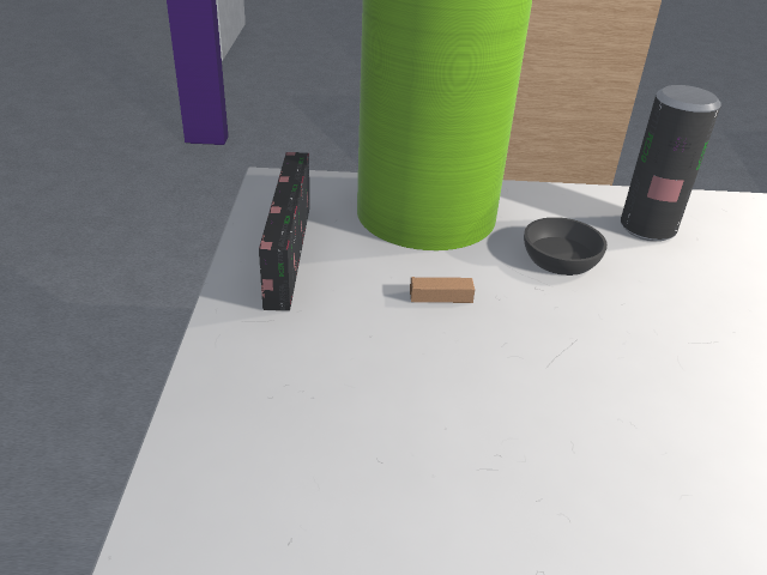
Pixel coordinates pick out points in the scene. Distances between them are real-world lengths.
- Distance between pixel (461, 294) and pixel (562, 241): 13.9 centimeters
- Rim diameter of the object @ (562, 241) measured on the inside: 6.6 centimeters
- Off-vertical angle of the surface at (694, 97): 90 degrees
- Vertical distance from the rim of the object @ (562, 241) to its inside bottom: 1.6 centimeters
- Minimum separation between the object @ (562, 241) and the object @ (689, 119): 4.8 centimeters
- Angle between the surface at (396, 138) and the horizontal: 90 degrees
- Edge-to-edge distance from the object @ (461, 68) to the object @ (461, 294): 6.1 centimeters
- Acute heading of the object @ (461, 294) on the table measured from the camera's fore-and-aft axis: 86 degrees
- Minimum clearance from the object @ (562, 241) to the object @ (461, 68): 3.3 centimeters
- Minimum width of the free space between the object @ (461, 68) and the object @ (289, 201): 4.5 centimeters
